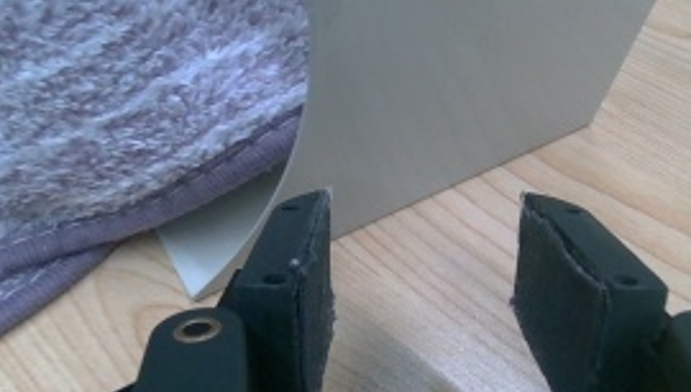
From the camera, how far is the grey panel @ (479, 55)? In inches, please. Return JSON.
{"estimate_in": 4.8}
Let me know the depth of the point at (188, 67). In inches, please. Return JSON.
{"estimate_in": 4.8}
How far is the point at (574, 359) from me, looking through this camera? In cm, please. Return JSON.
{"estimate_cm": 7.5}
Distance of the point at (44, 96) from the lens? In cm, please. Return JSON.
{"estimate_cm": 11.7}
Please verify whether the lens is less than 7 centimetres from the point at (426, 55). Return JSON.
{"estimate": false}
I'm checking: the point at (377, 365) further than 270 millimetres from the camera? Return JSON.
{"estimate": false}
